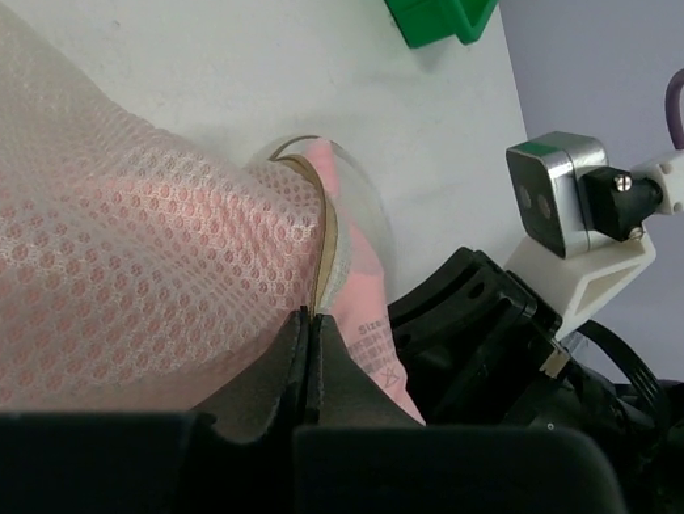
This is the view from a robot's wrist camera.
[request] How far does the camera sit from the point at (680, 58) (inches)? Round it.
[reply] Roughly 24 inches from the viewpoint.
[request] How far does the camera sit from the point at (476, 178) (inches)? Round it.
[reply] Roughly 22 inches from the viewpoint.
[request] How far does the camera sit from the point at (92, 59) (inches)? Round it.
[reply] Roughly 9 inches from the viewpoint.
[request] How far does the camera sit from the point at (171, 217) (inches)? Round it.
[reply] Roughly 6 inches from the viewpoint.
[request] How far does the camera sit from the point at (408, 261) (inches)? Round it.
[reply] Roughly 17 inches from the viewpoint.
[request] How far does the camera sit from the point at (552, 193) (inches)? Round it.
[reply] Roughly 7 inches from the viewpoint.
